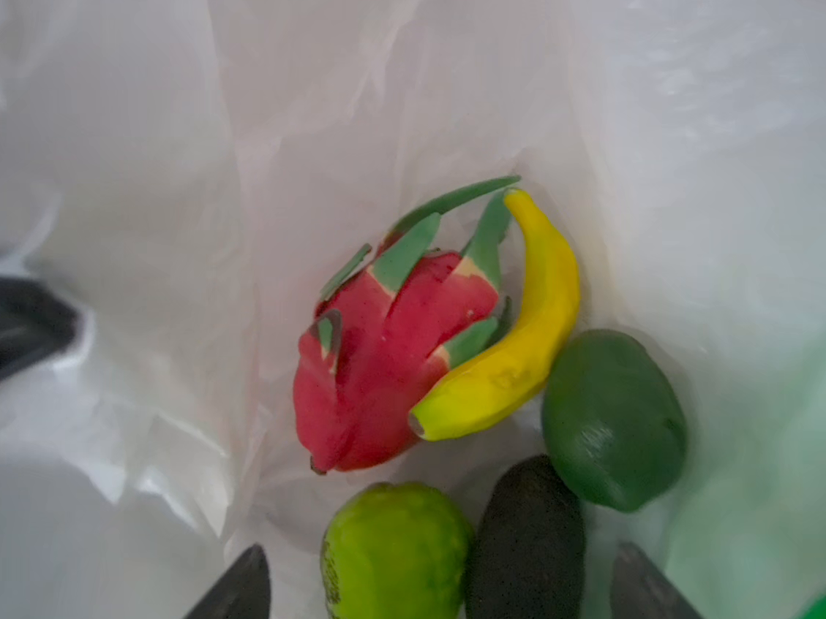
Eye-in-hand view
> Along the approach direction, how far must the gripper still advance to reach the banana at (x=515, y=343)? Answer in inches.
Roughly 6.0in.
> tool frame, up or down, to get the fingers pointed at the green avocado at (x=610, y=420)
To aim directly at the green avocado at (x=610, y=420), the end effector must shift, in its own frame, down.
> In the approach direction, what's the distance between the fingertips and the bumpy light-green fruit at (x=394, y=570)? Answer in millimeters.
79mm or so.
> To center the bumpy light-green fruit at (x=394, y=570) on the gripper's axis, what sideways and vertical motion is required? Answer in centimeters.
The sideways and vertical offset from the gripper's axis to the bumpy light-green fruit at (x=394, y=570) is 2.2cm to the left and 11.0cm down.
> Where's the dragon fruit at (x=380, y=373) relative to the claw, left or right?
Left for the dragon fruit at (x=380, y=373).
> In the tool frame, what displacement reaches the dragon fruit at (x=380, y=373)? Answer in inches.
Using the gripper's own axes, the move from the fingertips to the dragon fruit at (x=380, y=373) is 1.2in to the left, 2.0in down and 5.3in forward.
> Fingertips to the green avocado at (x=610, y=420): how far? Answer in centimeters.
13.7cm from the fingertips.
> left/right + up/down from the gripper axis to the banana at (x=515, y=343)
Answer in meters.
In gripper coordinates, pointing the fingers straight at the banana at (x=515, y=343) calls for a shift of 0.036m to the right and 0.046m down.
